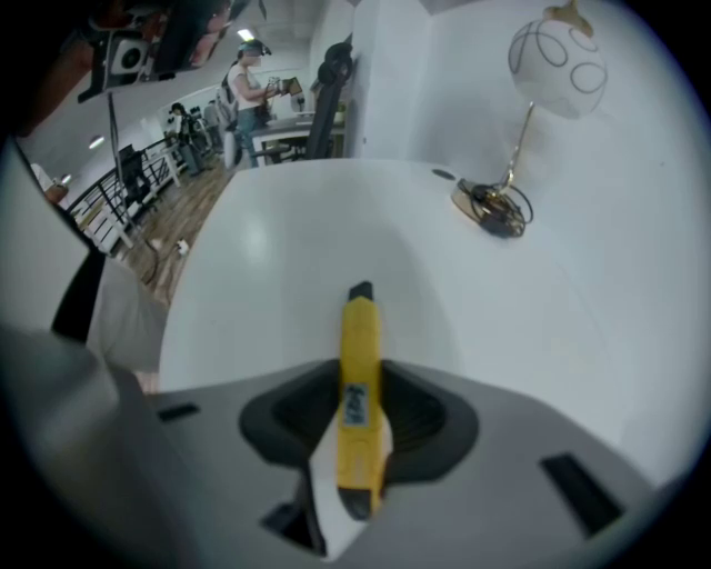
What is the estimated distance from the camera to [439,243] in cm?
20.5

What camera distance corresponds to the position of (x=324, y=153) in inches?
24.86

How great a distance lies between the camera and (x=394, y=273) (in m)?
0.168

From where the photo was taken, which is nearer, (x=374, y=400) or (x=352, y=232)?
(x=374, y=400)

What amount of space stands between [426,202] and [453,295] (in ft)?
0.612

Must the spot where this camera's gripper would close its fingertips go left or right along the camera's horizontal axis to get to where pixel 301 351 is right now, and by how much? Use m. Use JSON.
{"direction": "left", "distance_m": 0.037}

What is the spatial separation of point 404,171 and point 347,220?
256mm

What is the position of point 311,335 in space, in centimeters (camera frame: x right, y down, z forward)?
(-3.8, 4.3, 12.6)

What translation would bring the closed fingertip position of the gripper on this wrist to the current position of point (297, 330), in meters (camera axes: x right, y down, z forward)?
(-0.043, -0.013, 0.020)

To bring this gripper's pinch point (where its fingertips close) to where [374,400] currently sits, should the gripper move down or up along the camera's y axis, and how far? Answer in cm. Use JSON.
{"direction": "down", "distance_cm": 2.7}

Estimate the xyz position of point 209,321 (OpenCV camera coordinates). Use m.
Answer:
(-0.136, 0.037, 0.119)

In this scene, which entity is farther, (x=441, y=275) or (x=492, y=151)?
(x=492, y=151)

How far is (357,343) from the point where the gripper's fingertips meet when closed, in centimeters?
1.5

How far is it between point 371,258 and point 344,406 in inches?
5.41

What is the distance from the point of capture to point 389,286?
0.522 feet

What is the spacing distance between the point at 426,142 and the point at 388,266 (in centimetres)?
64.0

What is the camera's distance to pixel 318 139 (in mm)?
555

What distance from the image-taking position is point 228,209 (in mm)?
213

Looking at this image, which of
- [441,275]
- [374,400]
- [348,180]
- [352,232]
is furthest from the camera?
[348,180]

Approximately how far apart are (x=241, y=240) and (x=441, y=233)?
0.264 metres

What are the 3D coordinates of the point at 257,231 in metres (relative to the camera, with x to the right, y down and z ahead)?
(-0.129, -0.062, 0.188)

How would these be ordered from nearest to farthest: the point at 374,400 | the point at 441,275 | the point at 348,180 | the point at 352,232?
the point at 374,400 < the point at 441,275 < the point at 352,232 < the point at 348,180

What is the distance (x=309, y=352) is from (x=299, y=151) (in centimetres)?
358.0

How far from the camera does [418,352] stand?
12.4 centimetres

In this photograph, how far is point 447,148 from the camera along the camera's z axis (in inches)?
16.69

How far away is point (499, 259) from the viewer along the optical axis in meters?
0.202

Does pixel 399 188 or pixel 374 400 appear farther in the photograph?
pixel 399 188
